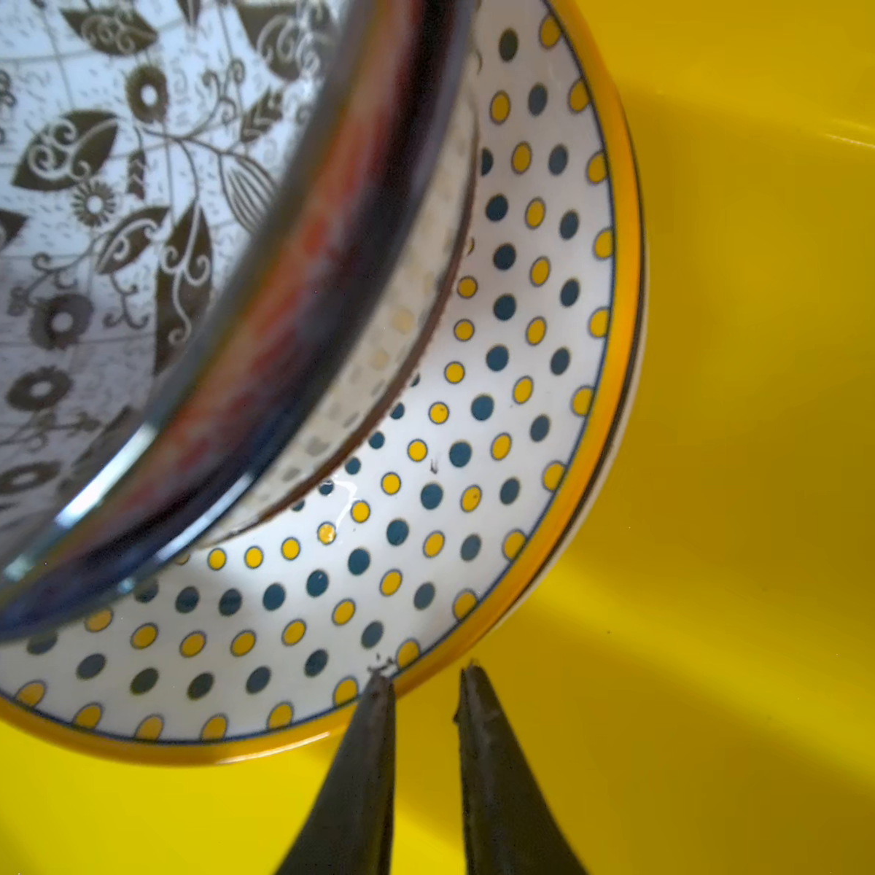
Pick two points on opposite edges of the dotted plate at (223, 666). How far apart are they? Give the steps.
True size ≈ 17.9 cm
Edges: (113, 756), (630, 150)
Size in pixels = √((630 - 113)² + (756 - 150)²) = 797 px
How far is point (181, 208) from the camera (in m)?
0.123
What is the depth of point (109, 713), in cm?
12.0
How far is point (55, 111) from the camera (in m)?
0.120
